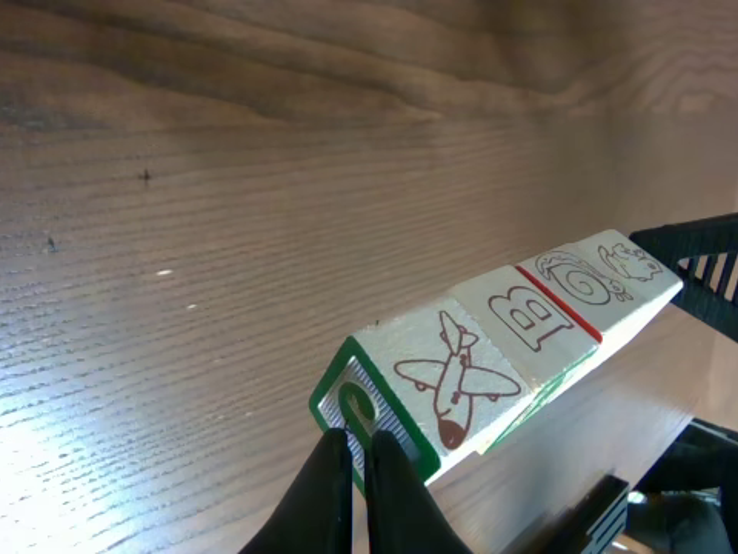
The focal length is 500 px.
the blocks at 511,342 depth from viewpoint	0.114 m
far object point 255,467 vs point 139,183	point 255,467
3D dist point 139,183 to the blocks at 511,342	0.138 m
est. distance point 255,514 to point 255,467	0.025 m
